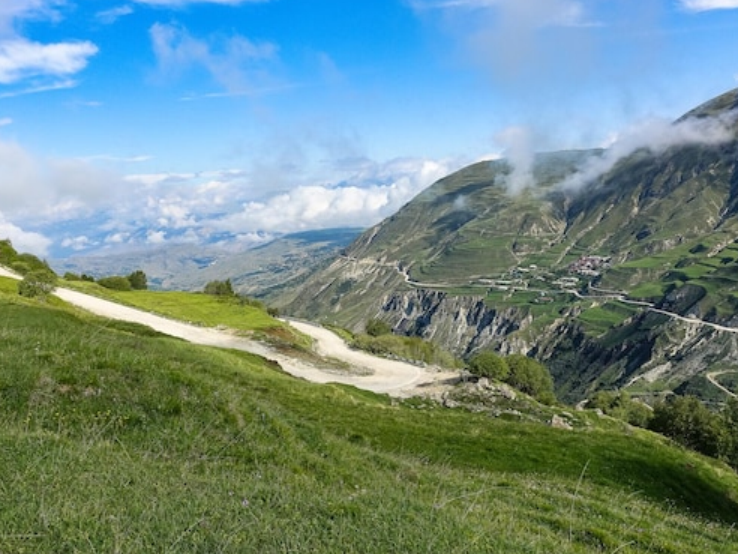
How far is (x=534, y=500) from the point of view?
17.3 meters

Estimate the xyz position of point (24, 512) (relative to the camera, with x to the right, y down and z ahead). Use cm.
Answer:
(-538, 368, 815)

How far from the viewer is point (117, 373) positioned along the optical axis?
54.1ft

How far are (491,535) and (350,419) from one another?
22.9 metres

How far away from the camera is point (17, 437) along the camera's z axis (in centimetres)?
1144

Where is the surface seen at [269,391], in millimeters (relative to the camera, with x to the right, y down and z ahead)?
(-6833, 7817, 35745)

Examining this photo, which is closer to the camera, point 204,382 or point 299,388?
point 204,382

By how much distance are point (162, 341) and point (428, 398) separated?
30.8m

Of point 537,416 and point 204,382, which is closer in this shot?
point 204,382

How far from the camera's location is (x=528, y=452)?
29684 mm

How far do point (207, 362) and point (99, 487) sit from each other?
34.2 m

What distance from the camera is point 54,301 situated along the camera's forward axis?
258 feet

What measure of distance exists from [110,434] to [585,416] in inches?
2676

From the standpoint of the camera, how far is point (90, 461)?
10889 millimetres

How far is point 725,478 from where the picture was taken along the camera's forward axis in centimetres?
3111

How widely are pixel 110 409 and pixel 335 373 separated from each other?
2470 inches

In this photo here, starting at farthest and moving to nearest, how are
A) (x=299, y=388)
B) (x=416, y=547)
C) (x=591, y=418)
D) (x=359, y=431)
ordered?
(x=591, y=418)
(x=299, y=388)
(x=359, y=431)
(x=416, y=547)

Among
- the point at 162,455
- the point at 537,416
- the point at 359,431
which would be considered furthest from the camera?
the point at 537,416

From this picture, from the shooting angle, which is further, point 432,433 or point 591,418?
point 591,418

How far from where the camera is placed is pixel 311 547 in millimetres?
7927

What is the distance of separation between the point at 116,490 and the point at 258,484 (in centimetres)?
274

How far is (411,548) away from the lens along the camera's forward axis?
321 inches

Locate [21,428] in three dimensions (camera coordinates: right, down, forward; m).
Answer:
(-8.34, 3.65, 12.50)
